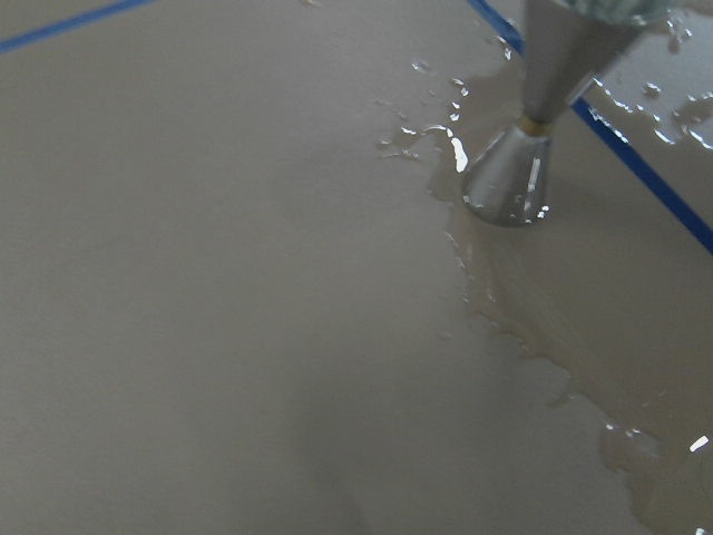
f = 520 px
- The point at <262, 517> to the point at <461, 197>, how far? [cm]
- They're about 16.8 cm apart.
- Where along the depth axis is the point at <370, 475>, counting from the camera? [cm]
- The point at <370, 475> sits about 20.0 cm away.
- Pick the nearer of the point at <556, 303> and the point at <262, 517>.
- The point at <262, 517>.
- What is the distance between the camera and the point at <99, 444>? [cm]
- 20.4 cm.
